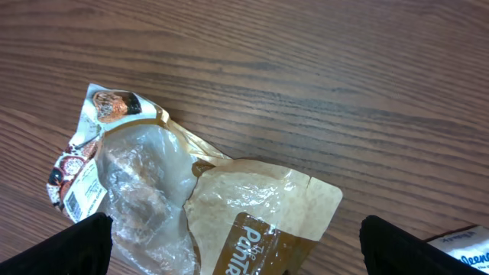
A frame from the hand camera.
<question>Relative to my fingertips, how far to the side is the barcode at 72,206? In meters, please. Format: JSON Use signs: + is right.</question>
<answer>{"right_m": -0.140}</answer>
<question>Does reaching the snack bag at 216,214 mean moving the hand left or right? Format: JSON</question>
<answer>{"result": "left"}</answer>
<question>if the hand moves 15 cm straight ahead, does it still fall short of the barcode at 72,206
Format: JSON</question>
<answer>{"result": false}</answer>
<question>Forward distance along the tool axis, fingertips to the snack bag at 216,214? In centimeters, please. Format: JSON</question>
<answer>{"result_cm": 7.5}</answer>
